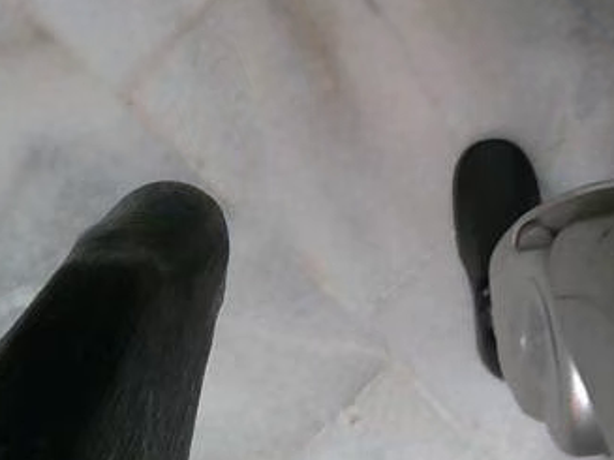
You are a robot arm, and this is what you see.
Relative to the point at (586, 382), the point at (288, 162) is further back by 42 cm.
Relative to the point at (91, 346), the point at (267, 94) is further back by 53 cm.
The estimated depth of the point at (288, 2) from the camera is 59 cm.
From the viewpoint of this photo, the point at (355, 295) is 62 cm away.
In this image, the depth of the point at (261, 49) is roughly 60 cm.
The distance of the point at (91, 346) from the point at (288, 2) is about 55 cm.
